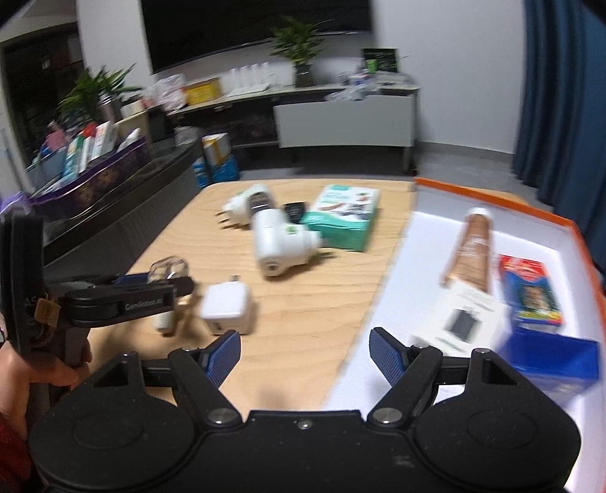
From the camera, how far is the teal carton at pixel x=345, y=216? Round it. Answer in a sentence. In this image, the depth of the teal carton at pixel x=345, y=216 is roughly 31cm.
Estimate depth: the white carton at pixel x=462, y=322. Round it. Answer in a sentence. As far as I can tell, the white carton at pixel x=462, y=322 is 19cm from the camera.
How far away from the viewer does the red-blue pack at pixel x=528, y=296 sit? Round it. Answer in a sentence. In camera coordinates, the red-blue pack at pixel x=528, y=296 has a depth of 21cm.
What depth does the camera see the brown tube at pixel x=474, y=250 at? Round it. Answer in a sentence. The range from the camera to the brown tube at pixel x=474, y=250 is 26cm.
